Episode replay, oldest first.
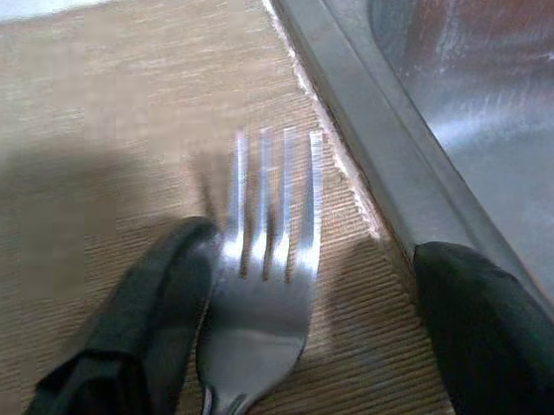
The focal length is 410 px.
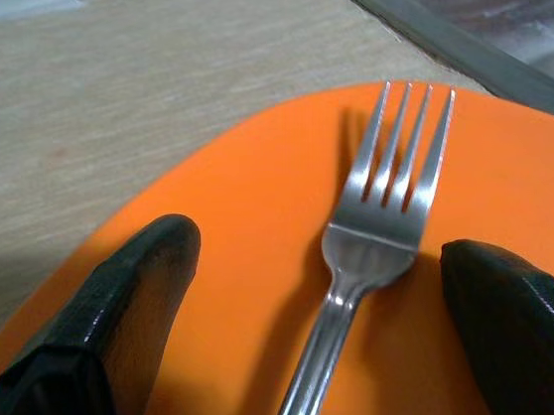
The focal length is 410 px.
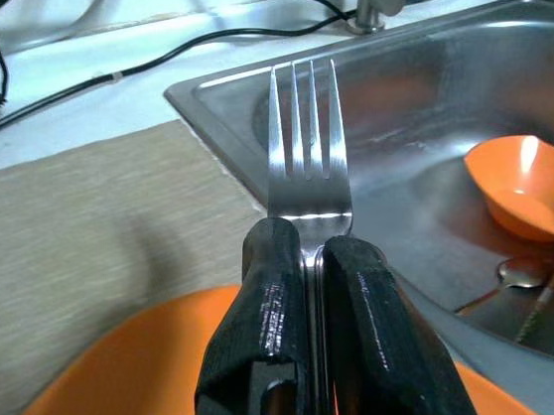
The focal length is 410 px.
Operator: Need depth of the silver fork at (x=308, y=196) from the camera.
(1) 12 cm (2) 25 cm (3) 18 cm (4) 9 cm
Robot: (1) 12 cm
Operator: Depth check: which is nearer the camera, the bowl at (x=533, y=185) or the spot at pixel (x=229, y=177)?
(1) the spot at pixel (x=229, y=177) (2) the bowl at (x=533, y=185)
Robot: (1) the spot at pixel (x=229, y=177)
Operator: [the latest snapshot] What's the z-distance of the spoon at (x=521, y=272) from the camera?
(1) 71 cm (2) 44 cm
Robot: (2) 44 cm
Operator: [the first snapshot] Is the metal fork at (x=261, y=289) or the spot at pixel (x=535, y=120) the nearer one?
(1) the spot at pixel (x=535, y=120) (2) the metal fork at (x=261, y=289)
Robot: (2) the metal fork at (x=261, y=289)
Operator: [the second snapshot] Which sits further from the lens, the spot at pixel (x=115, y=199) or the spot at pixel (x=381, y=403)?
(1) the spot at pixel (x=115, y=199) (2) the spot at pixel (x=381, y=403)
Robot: (1) the spot at pixel (x=115, y=199)
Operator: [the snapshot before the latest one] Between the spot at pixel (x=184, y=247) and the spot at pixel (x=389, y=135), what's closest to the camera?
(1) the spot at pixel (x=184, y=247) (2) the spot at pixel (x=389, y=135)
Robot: (1) the spot at pixel (x=184, y=247)
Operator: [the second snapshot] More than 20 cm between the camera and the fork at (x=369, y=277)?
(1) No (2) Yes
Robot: (1) No
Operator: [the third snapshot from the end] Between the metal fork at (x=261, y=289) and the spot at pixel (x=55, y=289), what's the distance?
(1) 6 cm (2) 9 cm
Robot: (1) 6 cm
